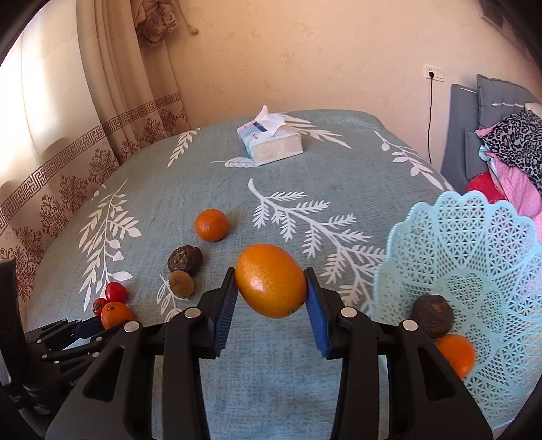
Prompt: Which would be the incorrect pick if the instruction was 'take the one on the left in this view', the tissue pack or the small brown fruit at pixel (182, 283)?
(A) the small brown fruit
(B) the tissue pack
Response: (B)

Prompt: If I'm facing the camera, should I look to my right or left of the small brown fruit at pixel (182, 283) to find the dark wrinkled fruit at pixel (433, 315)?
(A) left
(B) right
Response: (A)

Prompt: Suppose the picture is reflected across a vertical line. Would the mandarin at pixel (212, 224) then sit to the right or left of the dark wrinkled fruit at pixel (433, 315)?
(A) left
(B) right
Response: (B)

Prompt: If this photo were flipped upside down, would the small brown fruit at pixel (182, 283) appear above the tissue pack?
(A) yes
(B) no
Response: (A)

